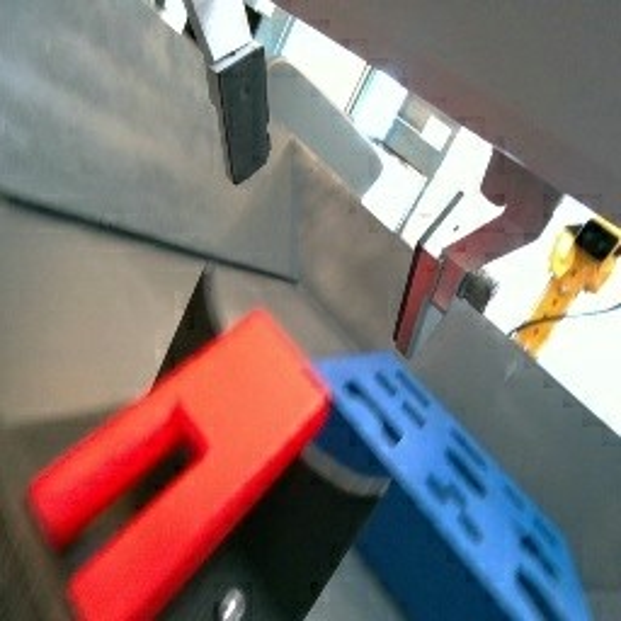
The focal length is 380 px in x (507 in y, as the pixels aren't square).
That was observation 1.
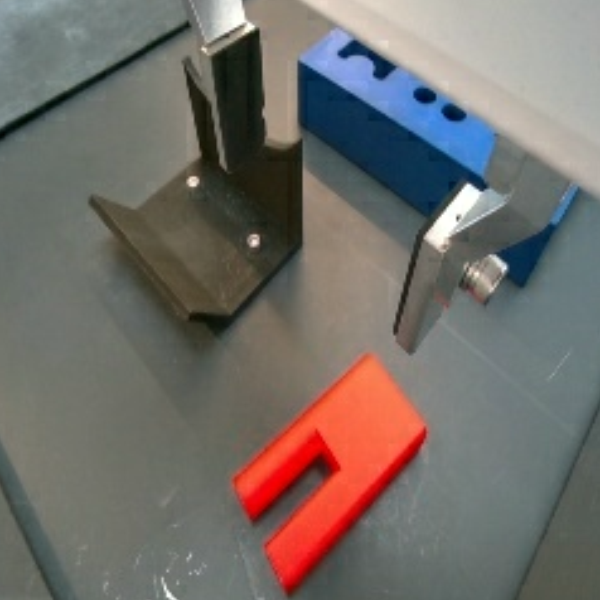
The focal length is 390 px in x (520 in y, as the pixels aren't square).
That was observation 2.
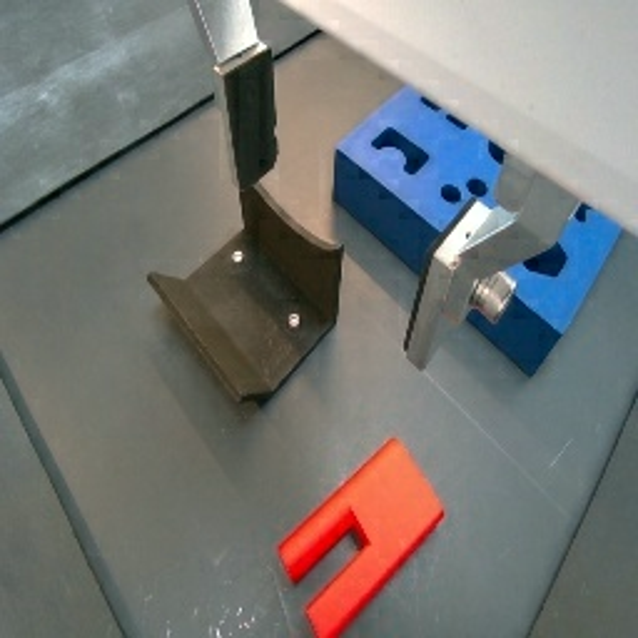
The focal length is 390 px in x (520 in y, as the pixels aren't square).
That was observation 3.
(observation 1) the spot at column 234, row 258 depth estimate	49.0 centimetres
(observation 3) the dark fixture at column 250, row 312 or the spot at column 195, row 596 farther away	the dark fixture at column 250, row 312
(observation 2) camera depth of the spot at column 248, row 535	21.5 centimetres
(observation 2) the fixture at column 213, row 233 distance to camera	30.9 centimetres
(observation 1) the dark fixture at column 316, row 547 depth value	16.1 centimetres
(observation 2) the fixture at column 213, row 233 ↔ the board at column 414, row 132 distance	16.4 centimetres
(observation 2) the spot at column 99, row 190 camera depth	34.5 centimetres
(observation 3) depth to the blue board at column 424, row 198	34.1 centimetres
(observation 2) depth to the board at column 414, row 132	29.4 centimetres
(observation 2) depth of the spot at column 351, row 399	23.0 centimetres
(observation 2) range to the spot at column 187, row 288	26.4 centimetres
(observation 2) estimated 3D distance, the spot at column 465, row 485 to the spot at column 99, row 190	33.4 centimetres
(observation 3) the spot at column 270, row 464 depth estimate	28.7 centimetres
